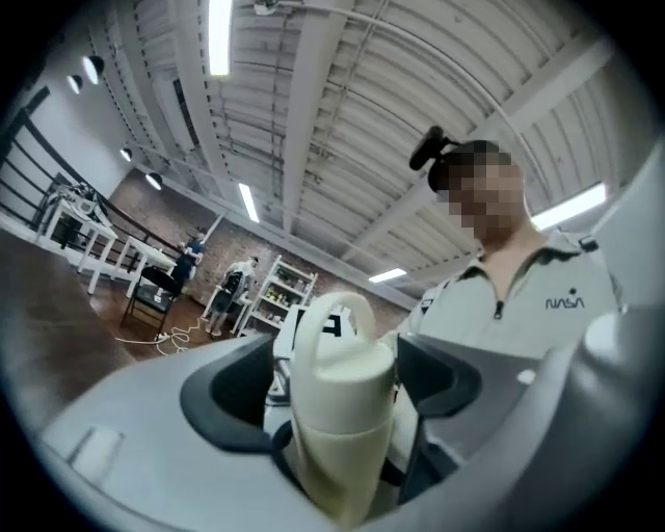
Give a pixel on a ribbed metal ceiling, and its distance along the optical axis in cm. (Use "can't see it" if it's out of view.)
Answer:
(313, 125), 147 cm
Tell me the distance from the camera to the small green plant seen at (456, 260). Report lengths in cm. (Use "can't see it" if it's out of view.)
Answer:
can't see it
